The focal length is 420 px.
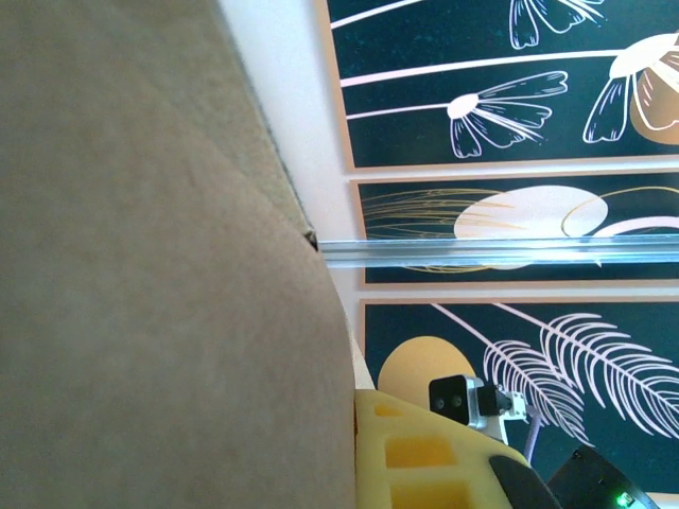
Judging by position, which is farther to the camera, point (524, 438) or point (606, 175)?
point (524, 438)

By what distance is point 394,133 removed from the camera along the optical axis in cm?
52.6

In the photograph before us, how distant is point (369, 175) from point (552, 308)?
0.439 m

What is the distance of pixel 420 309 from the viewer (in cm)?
81.0

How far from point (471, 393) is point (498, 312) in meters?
0.492

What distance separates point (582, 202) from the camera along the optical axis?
665mm

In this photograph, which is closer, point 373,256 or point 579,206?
point 579,206

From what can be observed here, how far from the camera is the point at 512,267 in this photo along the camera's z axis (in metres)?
0.810

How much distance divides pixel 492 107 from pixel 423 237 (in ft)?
1.168

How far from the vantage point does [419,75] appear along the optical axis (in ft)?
1.439

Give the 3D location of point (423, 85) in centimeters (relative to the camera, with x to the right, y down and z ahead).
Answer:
(9.3, -18.5, 44.9)

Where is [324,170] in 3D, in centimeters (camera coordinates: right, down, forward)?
(-1.9, -12.5, 60.6)

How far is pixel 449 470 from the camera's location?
0.062m

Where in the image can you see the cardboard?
[159, 265]

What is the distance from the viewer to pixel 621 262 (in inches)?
30.75

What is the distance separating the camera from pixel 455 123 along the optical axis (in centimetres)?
50.6

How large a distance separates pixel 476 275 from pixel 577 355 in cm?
22.2

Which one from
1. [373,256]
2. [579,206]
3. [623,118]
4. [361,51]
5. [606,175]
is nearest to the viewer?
[361,51]
